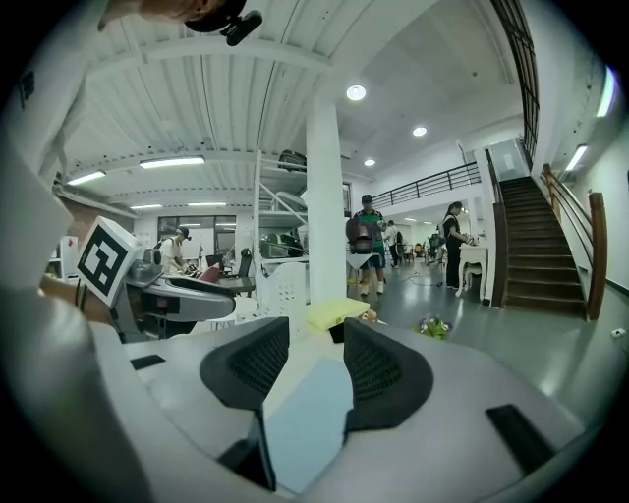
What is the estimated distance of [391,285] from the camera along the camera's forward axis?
2818mm

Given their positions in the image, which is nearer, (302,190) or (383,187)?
(302,190)

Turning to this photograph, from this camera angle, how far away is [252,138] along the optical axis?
201.4 cm

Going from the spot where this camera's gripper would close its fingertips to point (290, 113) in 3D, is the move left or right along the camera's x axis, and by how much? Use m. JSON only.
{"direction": "left", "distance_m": 0.347}

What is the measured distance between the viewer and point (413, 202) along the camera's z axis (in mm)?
5828

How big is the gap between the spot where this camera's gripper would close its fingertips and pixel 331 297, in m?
1.16

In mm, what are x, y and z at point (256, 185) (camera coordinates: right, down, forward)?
(-518, -519, 1171)

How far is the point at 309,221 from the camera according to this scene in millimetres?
1297

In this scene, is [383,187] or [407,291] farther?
[383,187]

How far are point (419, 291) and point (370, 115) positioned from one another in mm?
5518

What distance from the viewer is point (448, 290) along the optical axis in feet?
6.86

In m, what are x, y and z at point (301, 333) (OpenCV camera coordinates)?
(-0.061, 0.351, 0.543)

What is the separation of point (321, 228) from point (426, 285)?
8.985 feet

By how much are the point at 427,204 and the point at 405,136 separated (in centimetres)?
301.7

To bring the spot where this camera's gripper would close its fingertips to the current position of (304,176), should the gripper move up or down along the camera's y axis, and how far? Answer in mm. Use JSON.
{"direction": "up", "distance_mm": 774}

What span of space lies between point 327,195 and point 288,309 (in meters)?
0.96

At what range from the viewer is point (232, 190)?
4107mm

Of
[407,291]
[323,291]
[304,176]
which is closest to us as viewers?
[323,291]

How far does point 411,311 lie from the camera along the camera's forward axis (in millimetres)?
1633

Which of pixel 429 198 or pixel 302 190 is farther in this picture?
pixel 429 198

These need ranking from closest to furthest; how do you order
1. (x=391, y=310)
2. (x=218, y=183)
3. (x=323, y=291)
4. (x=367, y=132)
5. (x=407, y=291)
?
(x=323, y=291) < (x=391, y=310) < (x=407, y=291) < (x=218, y=183) < (x=367, y=132)

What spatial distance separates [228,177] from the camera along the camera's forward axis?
3.27 meters

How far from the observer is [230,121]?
5.126ft

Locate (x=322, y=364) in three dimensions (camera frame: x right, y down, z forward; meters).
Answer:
(0.020, 0.374, 0.393)

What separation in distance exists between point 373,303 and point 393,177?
6.97 meters

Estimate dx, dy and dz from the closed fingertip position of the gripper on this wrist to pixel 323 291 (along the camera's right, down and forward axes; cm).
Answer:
(6.6, 31.6, 106.6)

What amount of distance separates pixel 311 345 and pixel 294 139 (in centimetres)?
234.8
